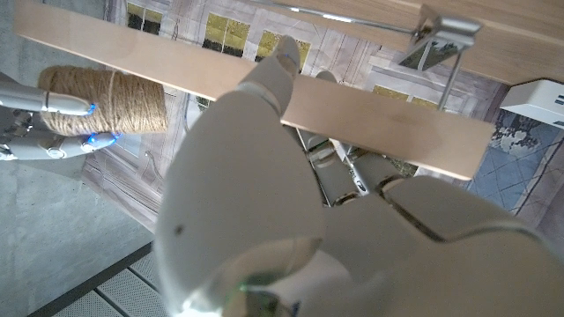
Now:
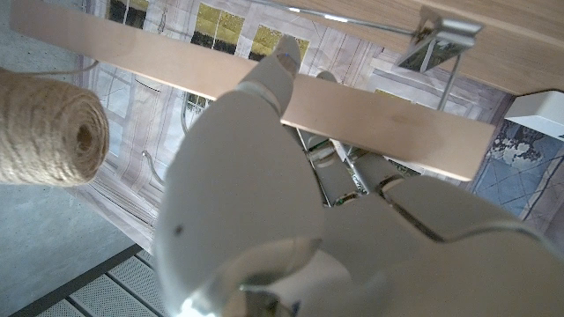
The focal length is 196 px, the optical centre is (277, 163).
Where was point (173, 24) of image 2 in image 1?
[185, 33]
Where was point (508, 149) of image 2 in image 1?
[505, 137]
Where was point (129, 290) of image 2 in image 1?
[149, 282]
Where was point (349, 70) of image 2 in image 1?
[349, 68]
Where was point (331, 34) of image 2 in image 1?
[331, 35]
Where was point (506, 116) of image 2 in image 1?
[501, 106]
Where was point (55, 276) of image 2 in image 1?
[84, 269]
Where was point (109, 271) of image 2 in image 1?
[131, 265]
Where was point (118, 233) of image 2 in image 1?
[138, 230]
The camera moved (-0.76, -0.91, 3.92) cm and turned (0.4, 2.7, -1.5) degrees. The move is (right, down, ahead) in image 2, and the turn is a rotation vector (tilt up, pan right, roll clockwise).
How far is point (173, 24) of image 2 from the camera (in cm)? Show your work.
Match in image 1: (185, 33)
Lens distortion: small, but non-square pixels can throw off triangulation
Depth by eye ≈ 59.6 cm
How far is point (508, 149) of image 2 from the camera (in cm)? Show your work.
Match in image 1: (505, 137)
Lens distortion: small
Corrected for the turn = (505, 137) rotated by (-0.4, -2.7, 1.5) degrees = (485, 145)
Parallax in x = 485 - 508 = -23 px
Pixels from centre = 485 - 277 = 208 px
Depth = (focal length × move right - pixels from centre × move ahead) / parallax = (196 × (-0.76) - 208 × 3.92) / (-23) = (-148.96 - 815.36) / (-23) = -964.32 / (-23) = 41.9 cm
